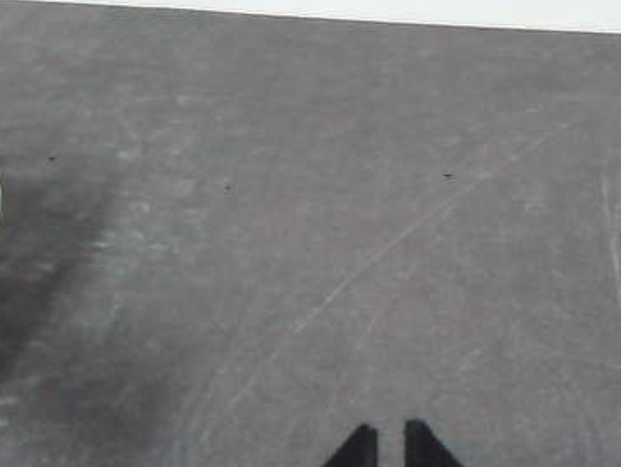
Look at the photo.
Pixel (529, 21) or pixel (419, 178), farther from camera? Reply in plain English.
Of pixel (529, 21) and pixel (419, 178), the more remote from the camera is pixel (529, 21).

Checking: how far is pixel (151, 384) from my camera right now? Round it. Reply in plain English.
Looking through the camera, pixel (151, 384) is about 12 inches away.

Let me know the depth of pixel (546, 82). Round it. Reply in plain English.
The z-distance from the camera to pixel (546, 82) is 23 inches.

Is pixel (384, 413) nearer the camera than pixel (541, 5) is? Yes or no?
yes

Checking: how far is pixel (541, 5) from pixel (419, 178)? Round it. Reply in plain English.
Straight-line distance, pixel (541, 5) to pixel (419, 178): 13 inches.

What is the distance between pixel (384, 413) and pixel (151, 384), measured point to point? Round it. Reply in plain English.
Measured point to point, pixel (384, 413) and pixel (151, 384) are 4 inches apart.

